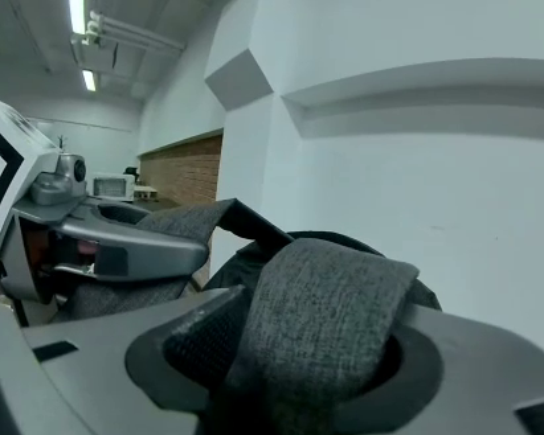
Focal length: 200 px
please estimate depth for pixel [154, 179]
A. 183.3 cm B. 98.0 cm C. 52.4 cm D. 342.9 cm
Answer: D.
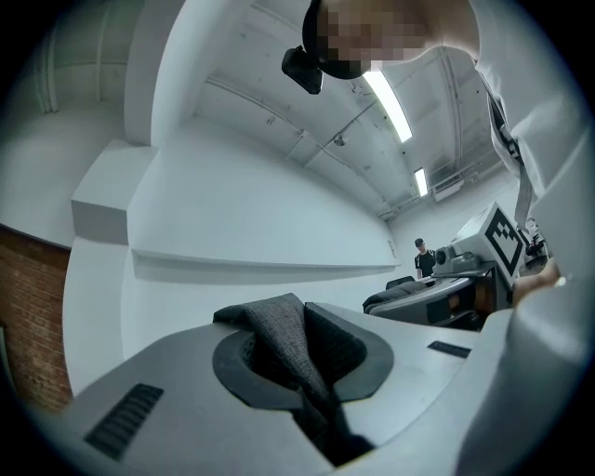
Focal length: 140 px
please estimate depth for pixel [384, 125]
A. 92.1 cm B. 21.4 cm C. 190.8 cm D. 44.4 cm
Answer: C.
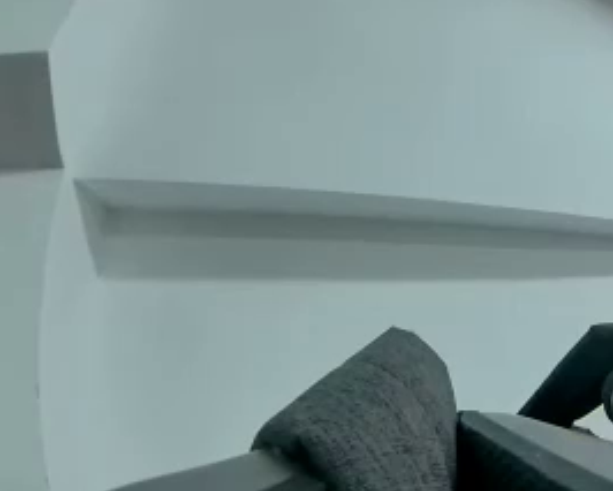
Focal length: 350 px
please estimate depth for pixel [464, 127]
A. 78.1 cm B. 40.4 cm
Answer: A.
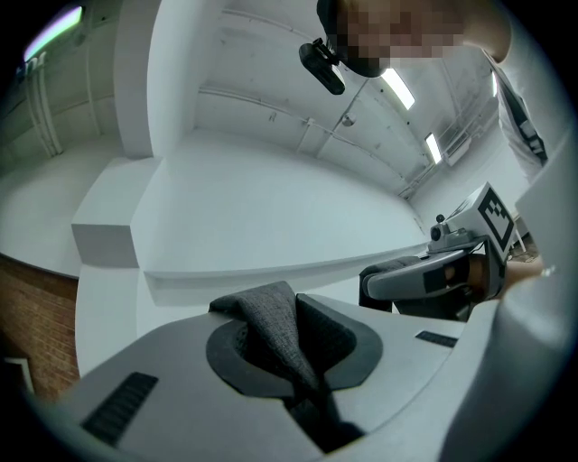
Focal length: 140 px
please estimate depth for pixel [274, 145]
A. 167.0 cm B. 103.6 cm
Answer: A.
